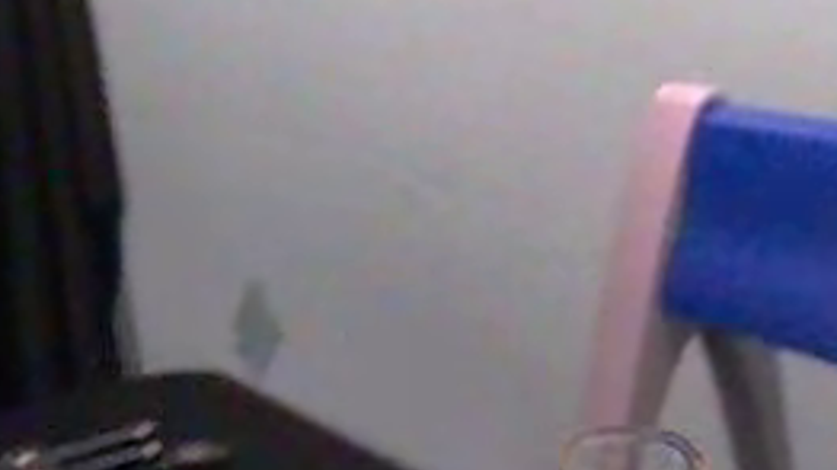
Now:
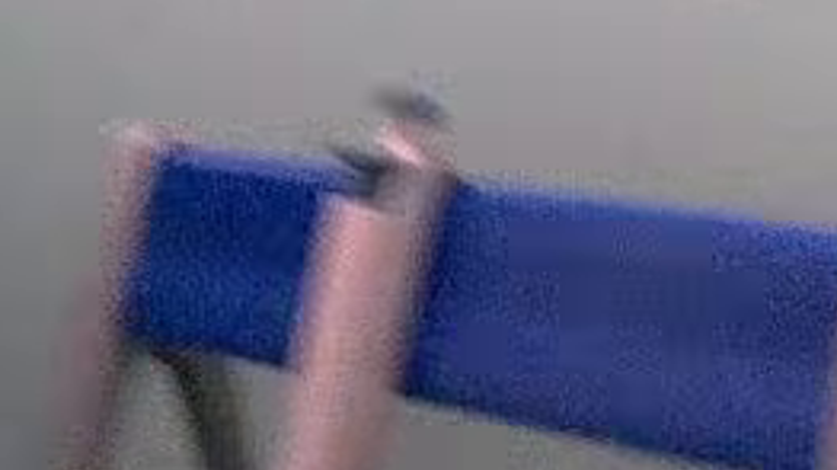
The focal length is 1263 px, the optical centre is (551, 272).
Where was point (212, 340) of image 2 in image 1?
[769, 327]
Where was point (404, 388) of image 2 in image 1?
out of view
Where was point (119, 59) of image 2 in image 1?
out of view
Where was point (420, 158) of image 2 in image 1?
out of view
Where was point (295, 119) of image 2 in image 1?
[833, 61]
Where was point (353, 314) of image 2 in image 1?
out of view
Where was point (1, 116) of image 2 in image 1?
[514, 58]
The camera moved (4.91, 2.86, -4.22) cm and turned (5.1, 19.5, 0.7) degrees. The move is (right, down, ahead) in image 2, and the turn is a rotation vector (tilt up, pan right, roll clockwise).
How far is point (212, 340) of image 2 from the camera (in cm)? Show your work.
Same point in image 1: (769, 327)
Lens distortion: small
With the camera's turn undone = (769, 327) rotated by (-5.1, -19.5, -0.7) degrees = (336, 441)
Shift in x = 336 − 212 = 124 px
Pixels from centre = 336 − 551 = -215 px
Depth = (focal length × move right − pixels from centre × move ahead) ÷ shift = (1263 × 4.91 − (-215) × (-4.22)) ÷ 124 = (6201.33 − 907.3) ÷ 124 = 5294.03 ÷ 124 = 42.7 cm
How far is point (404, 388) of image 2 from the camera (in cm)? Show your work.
Same point in image 1: out of view, so can't triangulate
Depth ≈ 38.4 cm
